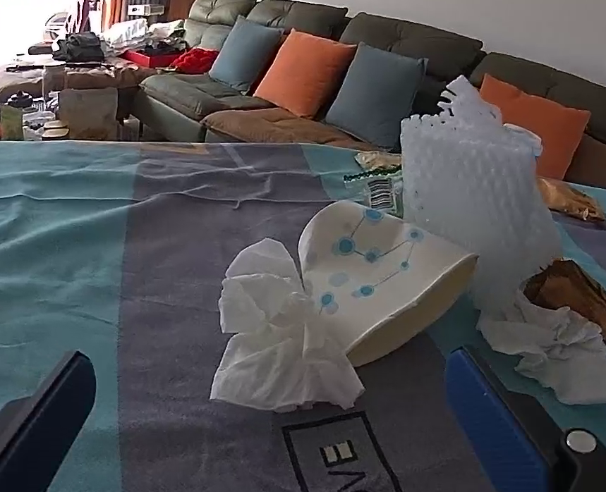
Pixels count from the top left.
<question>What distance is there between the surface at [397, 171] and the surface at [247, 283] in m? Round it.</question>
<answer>0.31 m</answer>
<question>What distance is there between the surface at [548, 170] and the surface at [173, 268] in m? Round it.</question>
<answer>1.30 m</answer>
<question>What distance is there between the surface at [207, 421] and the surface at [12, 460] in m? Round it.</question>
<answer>0.12 m</answer>
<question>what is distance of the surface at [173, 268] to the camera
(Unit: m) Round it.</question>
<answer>0.26 m</answer>
